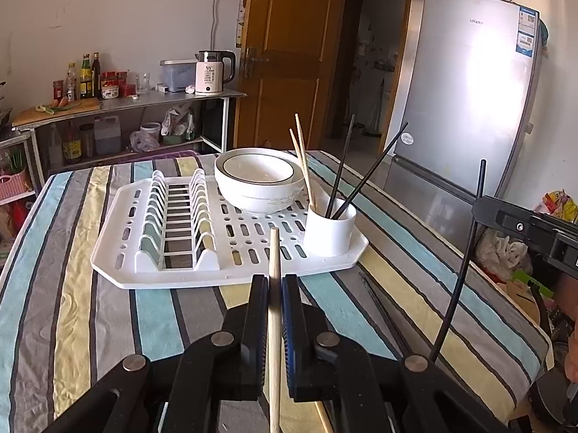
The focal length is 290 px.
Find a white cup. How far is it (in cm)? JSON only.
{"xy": [327, 236], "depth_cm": 37.9}
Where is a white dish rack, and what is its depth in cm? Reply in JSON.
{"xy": [170, 232], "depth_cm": 40.7}
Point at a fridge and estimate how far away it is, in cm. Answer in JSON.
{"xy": [477, 61], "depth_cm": 73.2}
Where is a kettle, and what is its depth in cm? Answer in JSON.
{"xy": [209, 77], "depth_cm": 130.5}
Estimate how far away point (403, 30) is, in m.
2.34
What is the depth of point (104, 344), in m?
0.23
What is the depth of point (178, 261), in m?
0.36
